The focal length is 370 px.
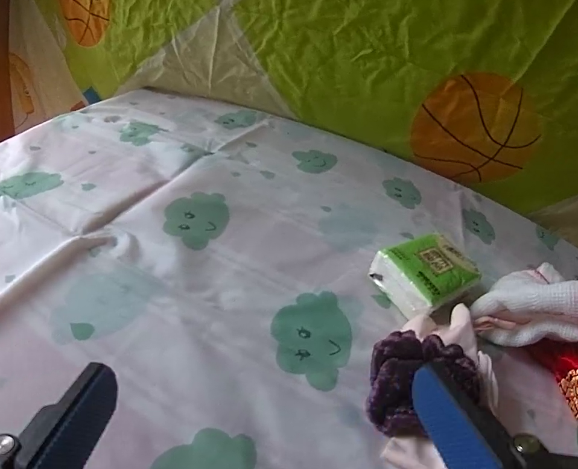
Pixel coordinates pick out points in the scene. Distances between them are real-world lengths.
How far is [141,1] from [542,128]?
19.99 inches

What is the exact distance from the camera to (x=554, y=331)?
177 mm

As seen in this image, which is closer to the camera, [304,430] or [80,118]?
[304,430]

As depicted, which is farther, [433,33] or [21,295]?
[433,33]

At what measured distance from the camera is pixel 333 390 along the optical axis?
0.548ft

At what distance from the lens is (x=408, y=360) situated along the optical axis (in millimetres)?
156

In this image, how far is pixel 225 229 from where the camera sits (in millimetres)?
252

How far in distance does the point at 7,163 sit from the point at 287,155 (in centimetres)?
28.1

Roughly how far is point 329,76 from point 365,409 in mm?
347

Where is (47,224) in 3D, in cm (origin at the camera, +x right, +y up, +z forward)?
(-16.3, 1.0, 21.2)

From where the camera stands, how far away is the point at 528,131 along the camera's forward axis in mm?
338

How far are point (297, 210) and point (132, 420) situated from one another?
20.2cm

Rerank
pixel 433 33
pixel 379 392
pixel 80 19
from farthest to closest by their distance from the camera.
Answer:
pixel 80 19, pixel 433 33, pixel 379 392

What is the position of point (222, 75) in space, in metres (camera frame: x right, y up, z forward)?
(-0.080, 0.202, 0.431)

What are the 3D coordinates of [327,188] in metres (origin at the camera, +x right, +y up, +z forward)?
(0.035, 0.043, 0.337)

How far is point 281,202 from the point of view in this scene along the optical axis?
11.67 inches

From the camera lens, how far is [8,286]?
6.38 inches

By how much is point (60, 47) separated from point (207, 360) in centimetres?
60.9

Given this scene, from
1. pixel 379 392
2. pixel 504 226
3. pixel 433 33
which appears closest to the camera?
pixel 379 392

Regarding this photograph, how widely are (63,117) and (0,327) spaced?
31.2 centimetres

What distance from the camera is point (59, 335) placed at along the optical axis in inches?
5.97

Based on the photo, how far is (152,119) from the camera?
15.41 inches

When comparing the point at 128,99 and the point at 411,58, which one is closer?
the point at 411,58
